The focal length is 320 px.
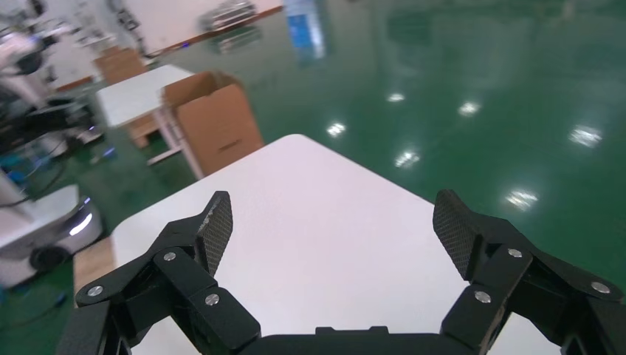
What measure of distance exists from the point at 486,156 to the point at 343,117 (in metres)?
0.975

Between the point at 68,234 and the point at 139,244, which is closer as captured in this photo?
the point at 139,244

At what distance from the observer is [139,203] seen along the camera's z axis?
1964mm

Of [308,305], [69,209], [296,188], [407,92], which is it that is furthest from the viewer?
[407,92]

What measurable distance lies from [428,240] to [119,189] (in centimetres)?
221.3

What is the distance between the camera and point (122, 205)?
200.5cm

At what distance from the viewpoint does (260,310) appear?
530 millimetres

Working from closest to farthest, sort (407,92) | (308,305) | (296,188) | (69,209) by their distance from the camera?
1. (308,305)
2. (296,188)
3. (69,209)
4. (407,92)

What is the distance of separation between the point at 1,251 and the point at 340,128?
1922mm

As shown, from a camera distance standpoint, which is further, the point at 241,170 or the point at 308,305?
the point at 241,170

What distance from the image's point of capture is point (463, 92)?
2173 millimetres

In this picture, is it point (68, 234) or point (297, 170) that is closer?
point (297, 170)

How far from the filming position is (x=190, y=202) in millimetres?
772

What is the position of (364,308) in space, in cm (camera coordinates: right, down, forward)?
(7.5, 19.2, 48.7)

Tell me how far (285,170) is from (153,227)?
330 mm

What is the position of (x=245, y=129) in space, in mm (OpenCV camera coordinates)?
(-281, -206, 1298)

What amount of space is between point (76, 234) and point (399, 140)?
1.845 m

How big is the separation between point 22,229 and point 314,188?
5.469 ft

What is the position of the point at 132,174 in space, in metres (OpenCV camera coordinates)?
(-1.297, -0.044, 2.274)

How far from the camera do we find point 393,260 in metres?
0.539

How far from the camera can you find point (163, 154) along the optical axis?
7.724ft

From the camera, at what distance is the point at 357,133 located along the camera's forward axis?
2.087 meters

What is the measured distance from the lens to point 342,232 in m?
0.612
